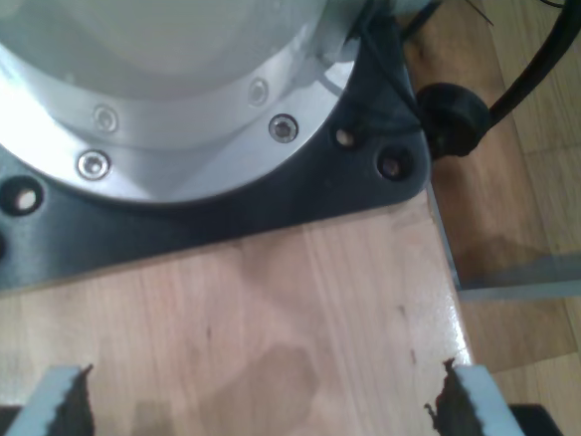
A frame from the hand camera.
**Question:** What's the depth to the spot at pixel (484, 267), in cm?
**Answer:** 91.7

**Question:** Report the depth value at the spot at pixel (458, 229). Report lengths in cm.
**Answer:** 92.0

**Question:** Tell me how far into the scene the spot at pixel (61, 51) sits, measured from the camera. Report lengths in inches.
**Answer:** 3.3

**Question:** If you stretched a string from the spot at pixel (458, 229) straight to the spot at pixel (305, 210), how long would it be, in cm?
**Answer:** 77.5

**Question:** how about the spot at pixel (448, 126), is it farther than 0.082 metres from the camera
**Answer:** Yep

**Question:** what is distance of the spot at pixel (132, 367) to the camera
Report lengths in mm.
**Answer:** 175

